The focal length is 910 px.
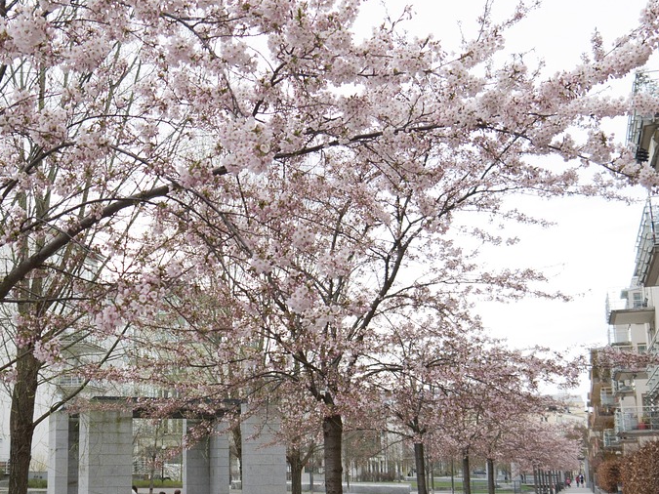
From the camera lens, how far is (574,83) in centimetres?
770

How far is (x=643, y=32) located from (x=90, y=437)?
14645 millimetres

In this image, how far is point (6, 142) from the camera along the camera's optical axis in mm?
7154

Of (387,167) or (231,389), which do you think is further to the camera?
(231,389)

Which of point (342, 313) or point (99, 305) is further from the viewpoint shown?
point (342, 313)

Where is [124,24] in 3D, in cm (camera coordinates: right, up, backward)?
(-145, 157, -636)

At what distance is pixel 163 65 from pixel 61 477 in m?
17.9

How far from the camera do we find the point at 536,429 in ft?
120

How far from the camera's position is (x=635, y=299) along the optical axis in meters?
55.6

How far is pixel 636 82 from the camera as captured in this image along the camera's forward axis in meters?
18.4

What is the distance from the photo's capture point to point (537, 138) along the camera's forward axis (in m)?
7.54

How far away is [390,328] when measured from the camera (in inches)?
551

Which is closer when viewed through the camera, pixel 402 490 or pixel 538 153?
pixel 538 153

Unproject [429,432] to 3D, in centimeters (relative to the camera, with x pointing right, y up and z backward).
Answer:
(172, -322, -1597)

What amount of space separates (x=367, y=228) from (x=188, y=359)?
3649 mm

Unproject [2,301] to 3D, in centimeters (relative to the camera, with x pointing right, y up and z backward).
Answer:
(-239, -39, -645)

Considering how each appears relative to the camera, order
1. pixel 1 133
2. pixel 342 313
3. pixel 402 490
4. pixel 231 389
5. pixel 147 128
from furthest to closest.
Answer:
pixel 402 490 > pixel 231 389 > pixel 342 313 > pixel 147 128 > pixel 1 133

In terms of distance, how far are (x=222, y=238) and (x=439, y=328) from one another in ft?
24.1

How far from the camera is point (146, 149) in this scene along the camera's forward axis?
6.64m

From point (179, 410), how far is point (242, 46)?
11317 mm

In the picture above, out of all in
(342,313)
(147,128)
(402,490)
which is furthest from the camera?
(402,490)

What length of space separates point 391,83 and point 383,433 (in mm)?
11166

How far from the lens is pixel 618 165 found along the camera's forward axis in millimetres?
7855
